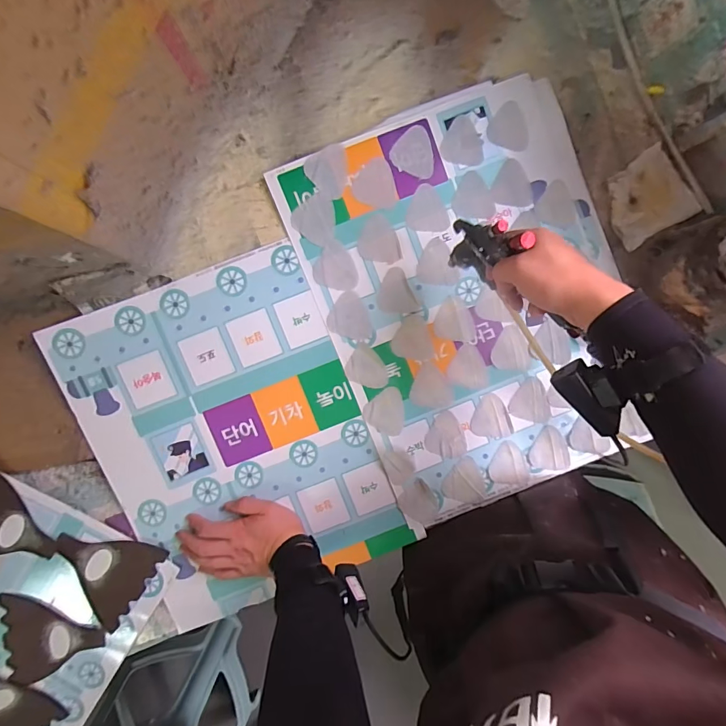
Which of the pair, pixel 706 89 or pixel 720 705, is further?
pixel 706 89

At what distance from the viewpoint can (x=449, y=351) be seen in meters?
0.569

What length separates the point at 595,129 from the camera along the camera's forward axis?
0.556m

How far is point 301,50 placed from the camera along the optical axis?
0.539m

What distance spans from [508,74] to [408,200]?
0.215m

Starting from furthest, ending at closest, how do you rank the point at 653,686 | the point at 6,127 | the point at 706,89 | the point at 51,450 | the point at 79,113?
1. the point at 51,450
2. the point at 706,89
3. the point at 79,113
4. the point at 6,127
5. the point at 653,686

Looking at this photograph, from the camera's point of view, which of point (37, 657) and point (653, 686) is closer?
point (653, 686)

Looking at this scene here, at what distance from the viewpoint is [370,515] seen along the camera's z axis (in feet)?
1.918

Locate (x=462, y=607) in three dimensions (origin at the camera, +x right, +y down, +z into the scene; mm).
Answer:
(114, 279, 462)

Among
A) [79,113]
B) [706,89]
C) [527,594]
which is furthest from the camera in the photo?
[706,89]

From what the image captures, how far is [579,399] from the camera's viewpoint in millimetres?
364

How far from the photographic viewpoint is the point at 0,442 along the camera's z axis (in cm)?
59.8

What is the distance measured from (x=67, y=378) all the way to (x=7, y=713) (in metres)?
0.530

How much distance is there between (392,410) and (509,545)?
22.1 centimetres

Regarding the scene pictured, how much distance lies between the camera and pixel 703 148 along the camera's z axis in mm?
537

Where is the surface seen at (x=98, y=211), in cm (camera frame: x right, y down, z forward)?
(-25.1, -14.3, 39.4)

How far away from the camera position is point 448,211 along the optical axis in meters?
0.556

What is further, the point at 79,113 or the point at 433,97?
the point at 433,97

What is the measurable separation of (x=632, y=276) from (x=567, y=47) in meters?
0.319

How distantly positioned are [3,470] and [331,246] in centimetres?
56.3

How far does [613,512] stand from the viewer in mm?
556

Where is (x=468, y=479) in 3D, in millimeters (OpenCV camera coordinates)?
(150, 167, 577)

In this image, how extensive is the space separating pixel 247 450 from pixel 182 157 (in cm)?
38.0
